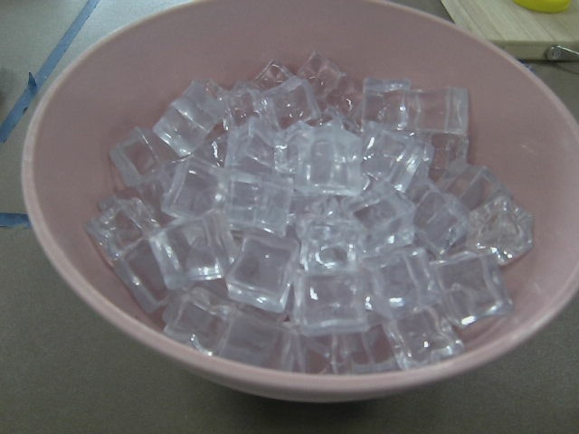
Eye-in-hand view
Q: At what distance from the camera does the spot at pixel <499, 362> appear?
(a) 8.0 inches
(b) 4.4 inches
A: a
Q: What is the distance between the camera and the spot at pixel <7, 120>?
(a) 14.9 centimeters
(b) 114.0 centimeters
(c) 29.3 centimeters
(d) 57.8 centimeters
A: c
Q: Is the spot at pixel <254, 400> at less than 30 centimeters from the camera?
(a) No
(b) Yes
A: b
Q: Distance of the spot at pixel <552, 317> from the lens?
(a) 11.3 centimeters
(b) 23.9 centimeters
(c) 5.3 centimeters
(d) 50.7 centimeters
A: a
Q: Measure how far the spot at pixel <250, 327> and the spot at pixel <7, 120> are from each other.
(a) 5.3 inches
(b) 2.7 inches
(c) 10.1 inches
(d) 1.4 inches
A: c
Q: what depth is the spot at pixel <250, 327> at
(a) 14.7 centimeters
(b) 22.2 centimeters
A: a
